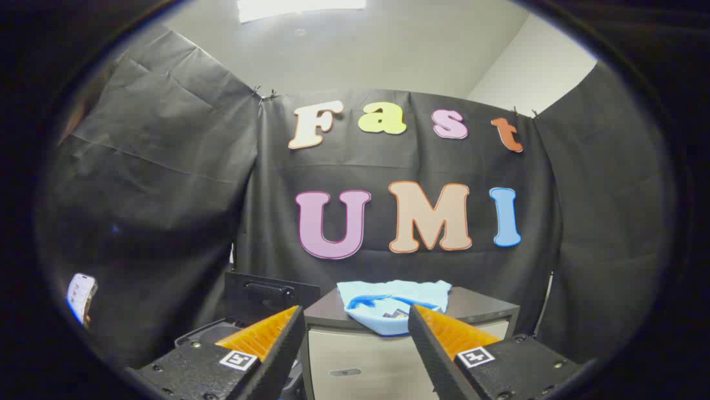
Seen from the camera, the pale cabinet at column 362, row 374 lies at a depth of 228 mm.
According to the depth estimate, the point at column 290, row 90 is 1413 mm from the camera.
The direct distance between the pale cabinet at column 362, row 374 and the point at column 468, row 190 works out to 797 mm.
